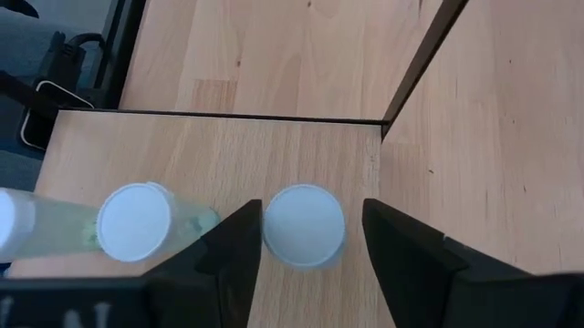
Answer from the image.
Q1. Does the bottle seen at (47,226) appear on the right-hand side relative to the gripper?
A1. No

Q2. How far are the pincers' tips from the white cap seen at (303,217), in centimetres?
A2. Approximately 1.6 centimetres

